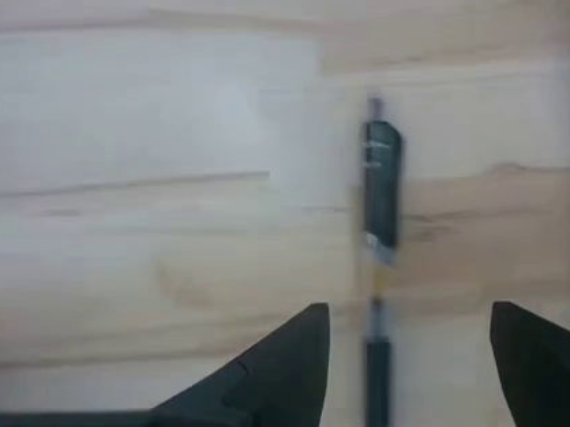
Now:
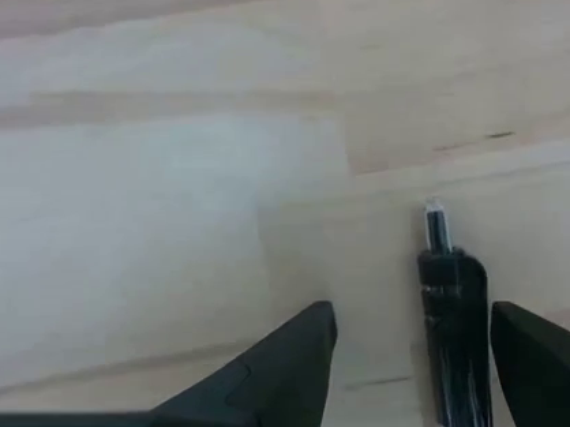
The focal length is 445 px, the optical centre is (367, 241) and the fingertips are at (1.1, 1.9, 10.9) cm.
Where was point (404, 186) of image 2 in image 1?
[355, 85]
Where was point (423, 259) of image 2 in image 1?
[361, 128]
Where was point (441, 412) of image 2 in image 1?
[365, 224]
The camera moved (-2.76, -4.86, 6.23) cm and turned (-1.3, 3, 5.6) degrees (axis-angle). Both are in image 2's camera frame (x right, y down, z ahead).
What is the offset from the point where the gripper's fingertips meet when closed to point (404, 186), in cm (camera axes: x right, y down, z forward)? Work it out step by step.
Same point in image 1: (355, 85)
Lens distortion: small
With the camera's turn undone = (355, 85) rotated by (1.3, -3, -5.6) degrees = (316, 76)
Shift in y = 76 - 186 = -110 px
Pixels from centre = 76 - 241 = -165 px
Depth = (focal length × move down - pixels from centre × move ahead) / shift = (445 × (-4.86) - (-165) × 6.23) / (-110) = (-2162.7 - (-1027.95)) / (-110) = -1134.75 / (-110) = 10.3 cm
Right of the camera = (x - centre x) × depth / focal length = (404 - 367) × 10.3 / 445 = 0.9 cm
Down from the camera = (y - centre y) × depth / focal length = (186 - 241) × 10.3 / 445 = -1.3 cm
From the fingertips = (right, down, depth) - fingertips = (0.9, -1.3, 10.3) - (1.1, 1.9, 10.9) = (-0.2, -3.2, -0.6) cm
Between the fingers? no
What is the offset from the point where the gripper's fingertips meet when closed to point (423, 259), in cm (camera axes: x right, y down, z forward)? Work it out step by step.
Same point in image 1: (361, 128)
Lens distortion: small
With the camera's turn undone = (361, 128) rotated by (1.3, -3, -5.6) degrees = (326, 119)
Shift in y = 119 - 259 = -140 px
Pixels from centre = 119 - 241 = -122 px
Depth = (focal length × move down - pixels from centre × move ahead) / shift = (445 × (-4.86) - (-122) × 6.23) / (-140) = (-2162.7 - (-760.06)) / (-140) = -1402.64 / (-140) = 10.0 cm
Right of the camera = (x - centre x) × depth / focal length = (423 - 367) × 10.0 / 445 = 1.3 cm
Down from the camera = (y - centre y) × depth / focal length = (259 - 241) × 10.0 / 445 = 0.4 cm
From the fingertips = (right, down, depth) - fingertips = (1.3, 0.4, 10.0) - (1.1, 1.9, 10.9) = (0.2, -1.5, -0.9) cm
Between the fingers? maybe
